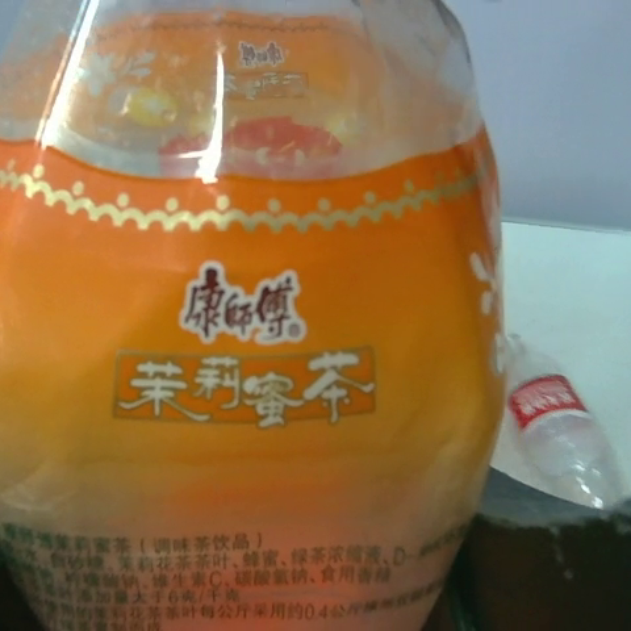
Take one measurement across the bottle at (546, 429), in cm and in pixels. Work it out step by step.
Physical size ≈ 7.8 cm
Endpoints: (520, 447), (584, 405)
Size in pixels = sqrt((584 - 520)^2 + (447 - 405)^2) = 77 px
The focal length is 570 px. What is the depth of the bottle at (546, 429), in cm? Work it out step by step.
Distance from the camera = focal length * physical size / size in pixels = 570 * 7.8 / 77 = 57.7 cm
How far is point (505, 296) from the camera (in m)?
0.765
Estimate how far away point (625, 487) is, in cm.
55.6
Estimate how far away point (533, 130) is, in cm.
77.2
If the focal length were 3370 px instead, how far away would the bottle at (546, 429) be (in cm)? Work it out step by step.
Distance from the camera = focal length * physical size / size in pixels = 3370 * 7.8 / 77 = 341.4 cm
